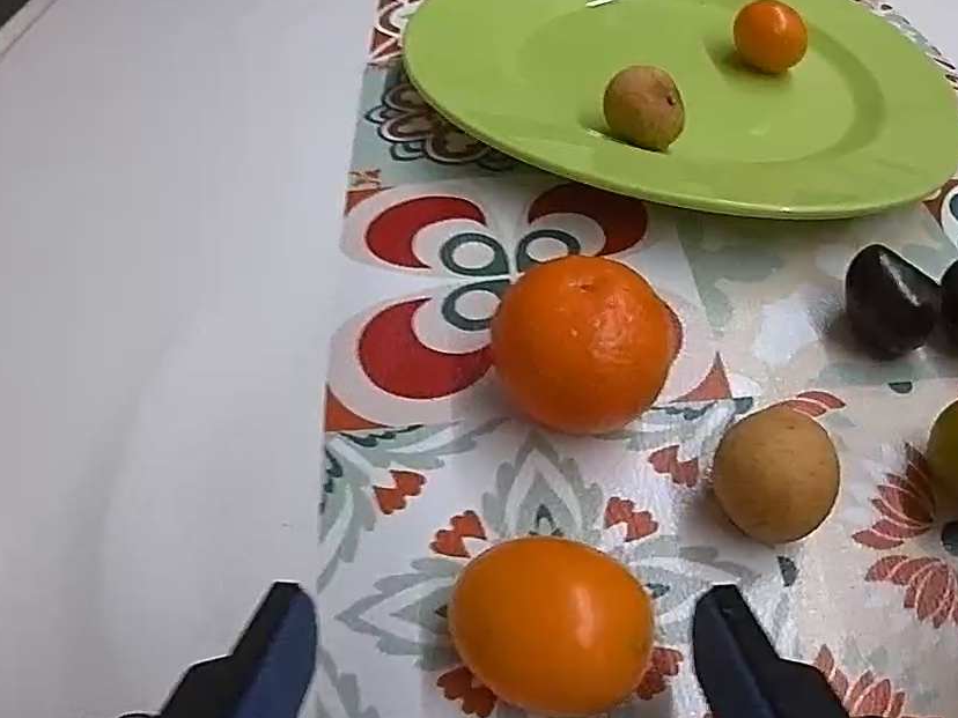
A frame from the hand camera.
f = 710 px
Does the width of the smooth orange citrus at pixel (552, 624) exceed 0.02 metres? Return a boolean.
true
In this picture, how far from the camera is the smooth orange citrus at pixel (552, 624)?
approximately 11.4 centimetres
